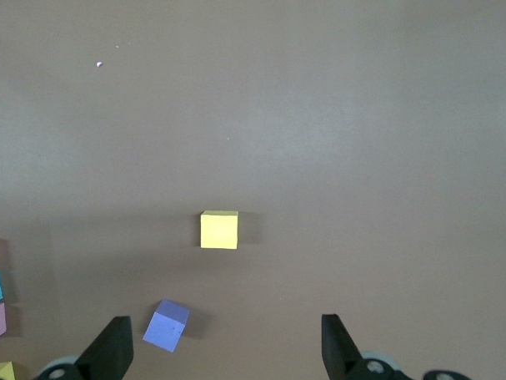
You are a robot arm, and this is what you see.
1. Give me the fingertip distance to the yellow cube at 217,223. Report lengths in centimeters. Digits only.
40.1
